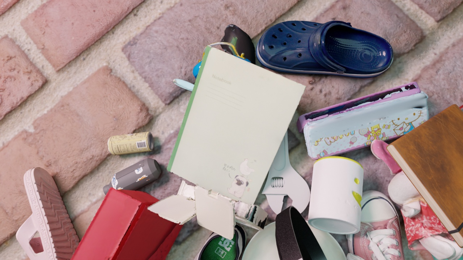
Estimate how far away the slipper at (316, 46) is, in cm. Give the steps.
Opposite edges: (257, 43), (393, 52)
Actual span parallel to the image plane: about 25.2 cm
Span in the image = sqrt((393 - 257)^2 + (52 - 43)^2) = 136 px
Focal length: about 330 px
Depth = focal length * actual span / span in the image = 330 * 25.2 / 136 = 61.1 cm
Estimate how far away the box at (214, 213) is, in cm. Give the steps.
Opposite edges: (166, 197), (262, 229)
Actual span parallel to the image plane: about 15.7 cm
Span in the image = sqrt((262 - 166)^2 + (229 - 197)^2) = 101 px
Depth = focal length * actual span / span in the image = 330 * 15.7 / 101 = 51.3 cm
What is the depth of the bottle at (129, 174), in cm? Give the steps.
Opposite edges: (103, 192), (159, 165)
Actual span parallel to the image plane: about 11.7 cm
Span in the image = sqrt((159 - 103)^2 + (192 - 165)^2) = 62 px
Depth = focal length * actual span / span in the image = 330 * 11.7 / 62 = 62.3 cm
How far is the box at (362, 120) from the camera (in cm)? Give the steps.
Opposite edges: (304, 138), (427, 102)
Actual span parallel to the image plane: about 22.4 cm
Span in the image = sqrt((427 - 304)^2 + (138 - 102)^2) = 128 px
Depth = focal length * actual span / span in the image = 330 * 22.4 / 128 = 57.7 cm
